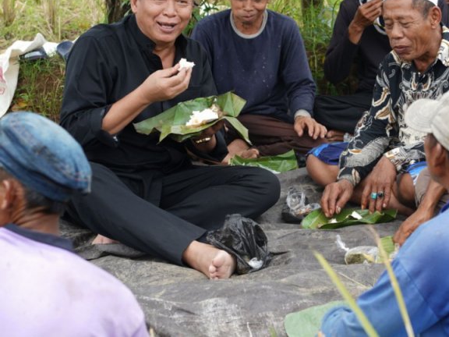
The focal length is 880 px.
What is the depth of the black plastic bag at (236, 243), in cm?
435.5
